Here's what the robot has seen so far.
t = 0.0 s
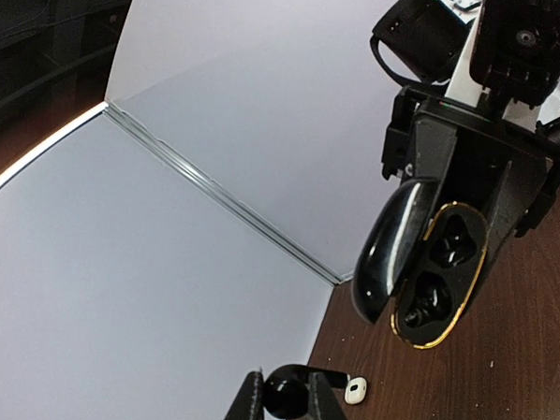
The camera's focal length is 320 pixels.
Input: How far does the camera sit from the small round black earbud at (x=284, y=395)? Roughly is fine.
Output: roughly 82mm
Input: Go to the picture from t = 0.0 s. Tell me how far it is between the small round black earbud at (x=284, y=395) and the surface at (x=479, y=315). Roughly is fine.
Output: roughly 468mm
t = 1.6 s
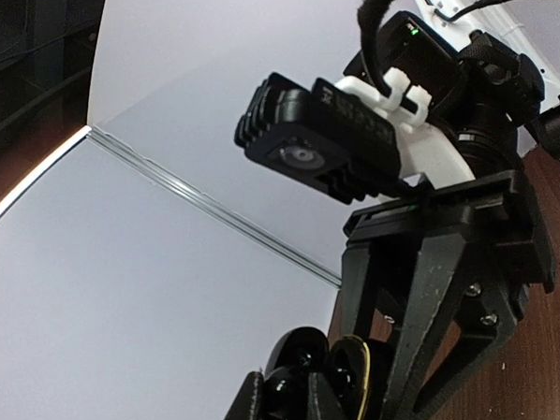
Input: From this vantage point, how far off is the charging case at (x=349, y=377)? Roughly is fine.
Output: roughly 96mm
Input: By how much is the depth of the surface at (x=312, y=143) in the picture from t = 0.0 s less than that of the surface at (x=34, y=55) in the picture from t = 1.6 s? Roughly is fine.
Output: 944mm
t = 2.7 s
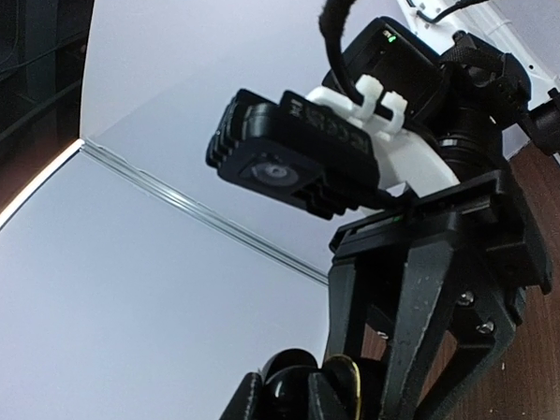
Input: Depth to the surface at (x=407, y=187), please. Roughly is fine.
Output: roughly 135mm
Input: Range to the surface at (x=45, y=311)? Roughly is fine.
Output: roughly 574mm
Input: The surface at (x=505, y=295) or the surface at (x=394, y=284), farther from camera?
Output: the surface at (x=394, y=284)
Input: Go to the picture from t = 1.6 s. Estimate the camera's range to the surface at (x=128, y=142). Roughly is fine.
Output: roughly 887mm
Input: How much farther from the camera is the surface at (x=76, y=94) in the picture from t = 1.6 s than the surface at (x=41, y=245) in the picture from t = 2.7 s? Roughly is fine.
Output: 1765mm
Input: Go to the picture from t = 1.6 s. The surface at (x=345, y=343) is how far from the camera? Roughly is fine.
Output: roughly 103mm
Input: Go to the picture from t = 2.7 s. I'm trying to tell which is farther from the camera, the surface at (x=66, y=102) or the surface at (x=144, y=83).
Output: the surface at (x=66, y=102)
